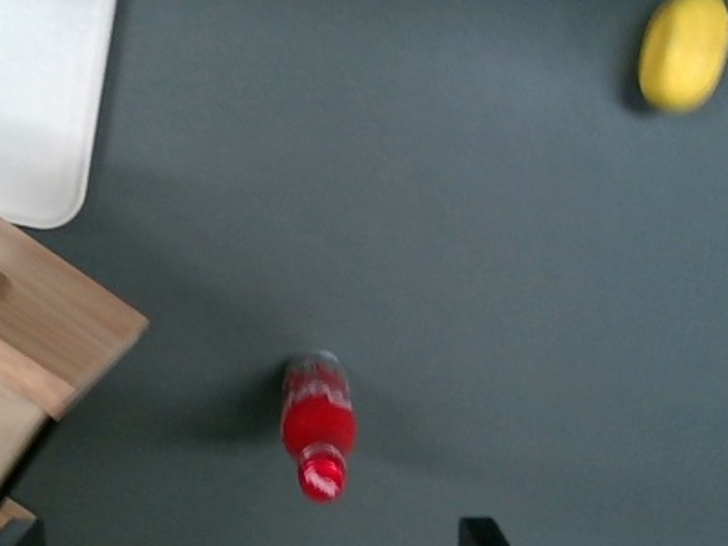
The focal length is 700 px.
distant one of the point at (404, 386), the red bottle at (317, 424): The point at (404, 386).
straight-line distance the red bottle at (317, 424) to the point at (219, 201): 20.8 cm.
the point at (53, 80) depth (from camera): 53.2 cm.
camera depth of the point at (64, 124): 53.9 cm.
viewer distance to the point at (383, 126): 57.0 cm.
